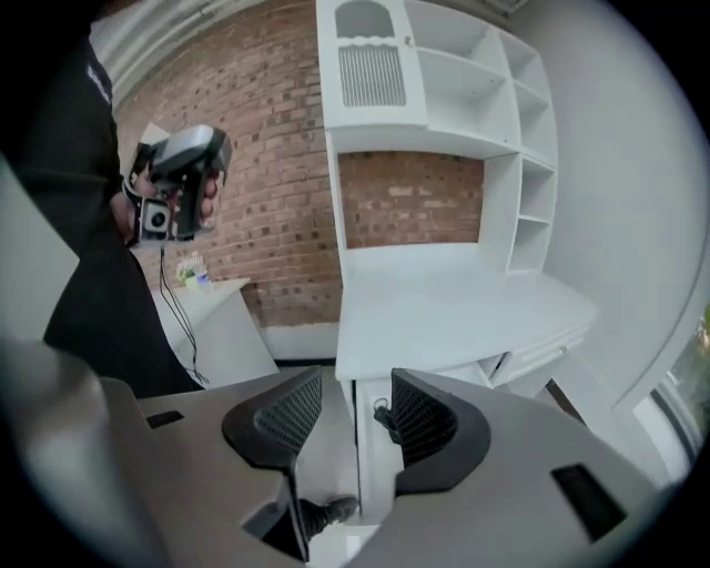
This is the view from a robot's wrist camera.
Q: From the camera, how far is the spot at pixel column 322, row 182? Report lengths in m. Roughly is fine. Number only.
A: 0.70
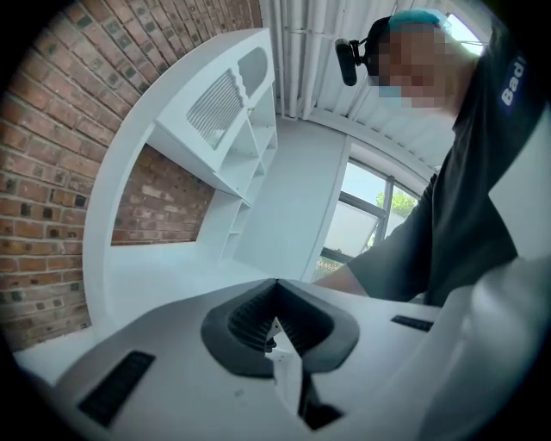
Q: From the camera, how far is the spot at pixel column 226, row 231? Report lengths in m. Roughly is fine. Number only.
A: 0.85
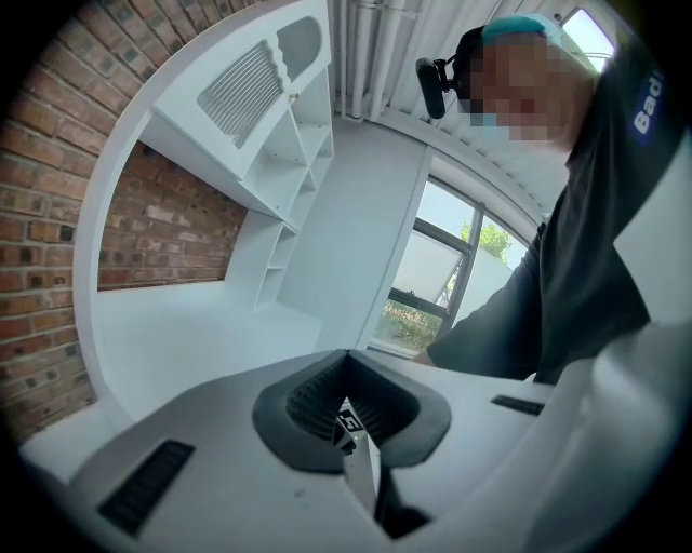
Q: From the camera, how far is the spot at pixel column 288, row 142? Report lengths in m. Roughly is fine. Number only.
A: 0.59
